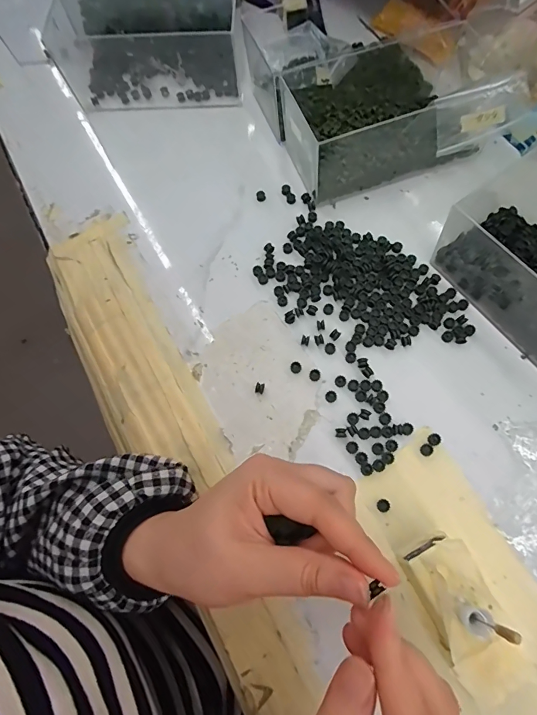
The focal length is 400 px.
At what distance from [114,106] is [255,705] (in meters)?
0.544

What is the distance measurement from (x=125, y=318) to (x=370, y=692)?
292 millimetres

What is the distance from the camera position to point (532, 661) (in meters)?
0.211

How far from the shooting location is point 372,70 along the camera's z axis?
403 millimetres

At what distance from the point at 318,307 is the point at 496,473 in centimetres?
18.1

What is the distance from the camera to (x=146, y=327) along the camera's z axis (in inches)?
13.26

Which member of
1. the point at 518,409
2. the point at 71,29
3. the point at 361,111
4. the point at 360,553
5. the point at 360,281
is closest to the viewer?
the point at 360,553

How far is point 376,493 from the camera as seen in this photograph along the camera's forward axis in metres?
0.279

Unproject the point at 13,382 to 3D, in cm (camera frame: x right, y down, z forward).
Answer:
(-108.5, 11.0, 178.0)

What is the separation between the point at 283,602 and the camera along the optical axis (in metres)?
0.261

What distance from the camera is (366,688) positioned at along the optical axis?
6.00 inches

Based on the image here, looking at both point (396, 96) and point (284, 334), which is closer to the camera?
point (284, 334)

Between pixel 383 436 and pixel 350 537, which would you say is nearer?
pixel 350 537

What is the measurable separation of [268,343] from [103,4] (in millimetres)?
427

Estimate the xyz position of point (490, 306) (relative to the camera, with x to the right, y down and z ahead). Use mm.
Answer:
(182, -42, 317)

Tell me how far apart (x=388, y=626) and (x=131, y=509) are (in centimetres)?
15.3

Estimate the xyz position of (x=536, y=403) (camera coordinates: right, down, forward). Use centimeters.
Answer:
(20.3, 3.5, 29.0)

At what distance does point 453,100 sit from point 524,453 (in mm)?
279

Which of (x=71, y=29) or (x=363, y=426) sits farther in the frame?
(x=71, y=29)

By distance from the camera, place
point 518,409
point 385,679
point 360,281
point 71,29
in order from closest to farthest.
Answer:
point 385,679
point 518,409
point 360,281
point 71,29

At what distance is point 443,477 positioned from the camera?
278 mm

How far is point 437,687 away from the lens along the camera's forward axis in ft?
0.513

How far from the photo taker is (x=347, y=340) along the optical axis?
0.319 meters
